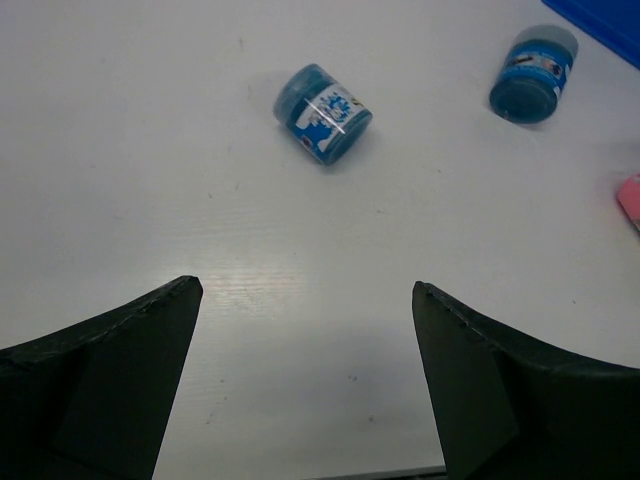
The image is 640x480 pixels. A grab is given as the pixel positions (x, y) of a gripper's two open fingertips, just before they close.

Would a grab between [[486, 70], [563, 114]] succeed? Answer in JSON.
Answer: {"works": true}

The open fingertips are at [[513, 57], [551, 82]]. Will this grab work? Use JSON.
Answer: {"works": false, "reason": "too_narrow"}

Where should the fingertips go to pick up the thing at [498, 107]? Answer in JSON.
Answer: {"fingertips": [[495, 55], [565, 91]]}

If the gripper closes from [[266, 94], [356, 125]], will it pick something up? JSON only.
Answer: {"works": false, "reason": "finger_hits_object"}

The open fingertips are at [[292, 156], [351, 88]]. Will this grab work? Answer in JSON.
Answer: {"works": true}

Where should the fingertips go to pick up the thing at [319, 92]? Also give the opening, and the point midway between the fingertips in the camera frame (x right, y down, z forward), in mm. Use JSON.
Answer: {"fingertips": [[289, 152], [354, 91]], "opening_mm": 89, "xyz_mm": [2, -114, 367]}

